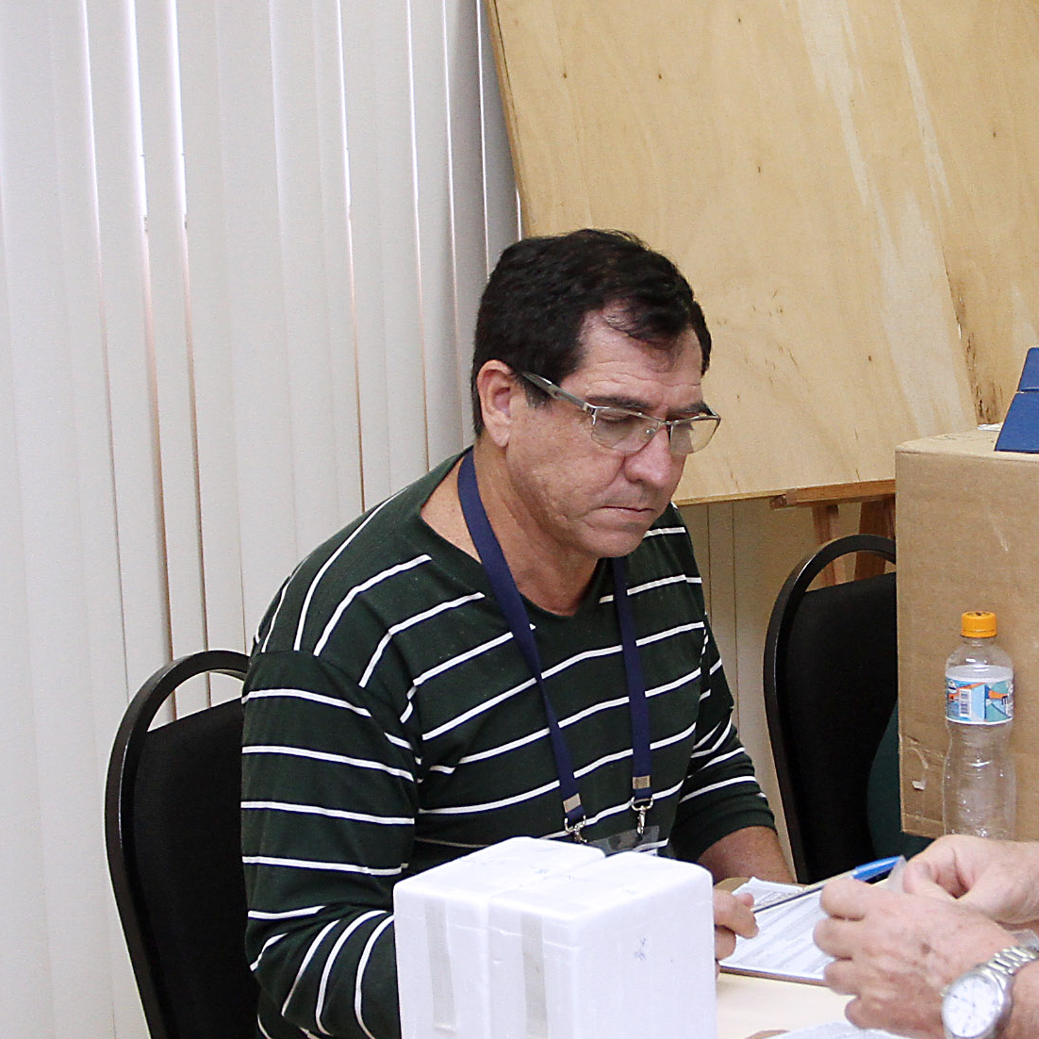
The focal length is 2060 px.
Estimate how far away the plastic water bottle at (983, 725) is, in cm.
230.5
